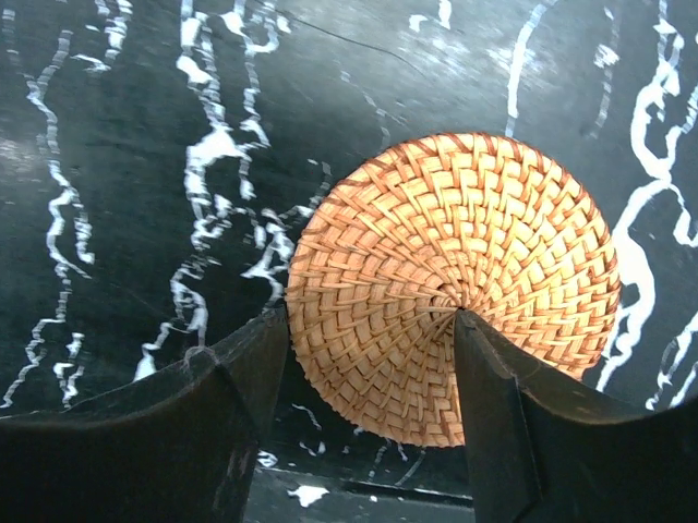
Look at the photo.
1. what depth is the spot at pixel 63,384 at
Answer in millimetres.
approx. 161 mm
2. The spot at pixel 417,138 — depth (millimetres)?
approx. 138 mm
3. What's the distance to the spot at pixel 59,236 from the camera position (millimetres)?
approx. 146 mm
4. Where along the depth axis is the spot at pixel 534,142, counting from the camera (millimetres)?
approx. 138 mm
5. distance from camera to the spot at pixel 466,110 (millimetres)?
approx. 136 mm
